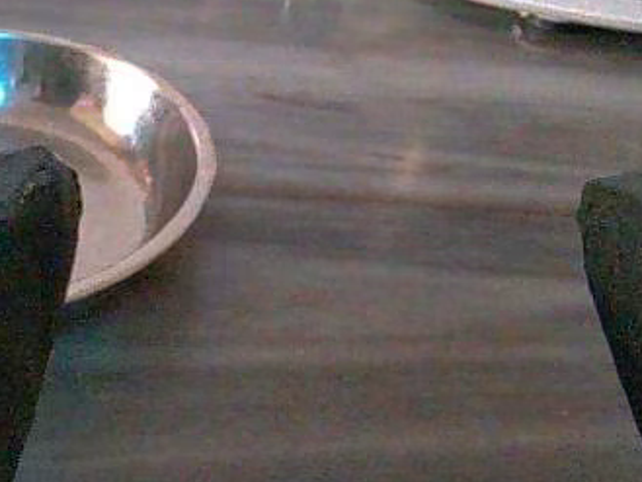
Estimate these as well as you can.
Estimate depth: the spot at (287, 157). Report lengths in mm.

305

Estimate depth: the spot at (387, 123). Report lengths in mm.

344

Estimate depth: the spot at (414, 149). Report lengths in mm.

331

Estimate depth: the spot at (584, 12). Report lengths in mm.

451

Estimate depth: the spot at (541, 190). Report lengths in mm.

324

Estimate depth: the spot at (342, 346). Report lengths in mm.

231

